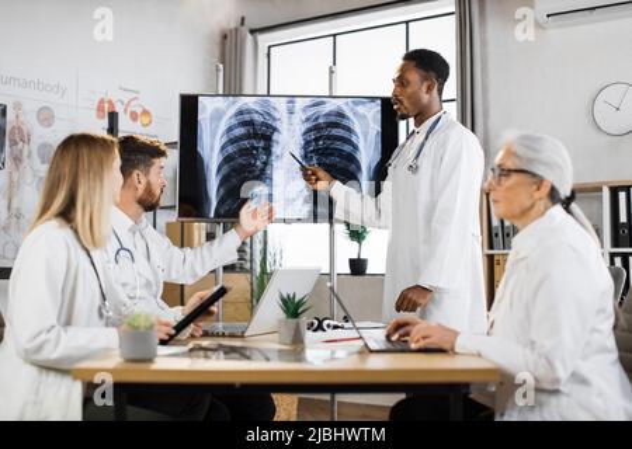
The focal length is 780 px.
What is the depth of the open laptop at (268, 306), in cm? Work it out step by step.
Endpoints: (227, 336), (317, 267)
Real size ≈ 32.1 cm
Size in the image = √((317 - 227)² + (336 - 267)²) = 113 px
Distance = focal length · real size / size in the image = 780 · 32.1 / 113 = 221.6 cm
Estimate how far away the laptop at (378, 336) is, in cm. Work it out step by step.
Endpoints: (327, 284), (441, 352)
Real size ≈ 31.7 cm
Size in the image = √((441 - 327)² + (352 - 284)²) = 133 px
Distance = focal length · real size / size in the image = 780 · 31.7 / 133 = 185.9 cm
